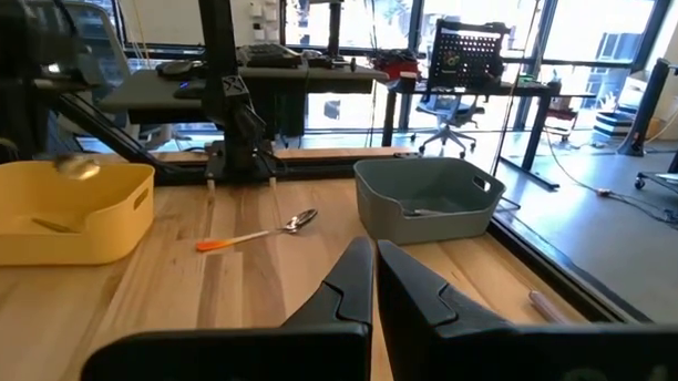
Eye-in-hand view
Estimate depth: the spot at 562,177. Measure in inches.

122.4 inches

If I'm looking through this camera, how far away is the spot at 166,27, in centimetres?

275.6 centimetres

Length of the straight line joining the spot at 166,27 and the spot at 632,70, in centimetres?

482.4 centimetres

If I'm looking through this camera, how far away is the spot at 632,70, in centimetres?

397.8 centimetres

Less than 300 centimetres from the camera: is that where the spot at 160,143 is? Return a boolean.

true

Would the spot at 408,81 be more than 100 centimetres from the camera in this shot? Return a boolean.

true

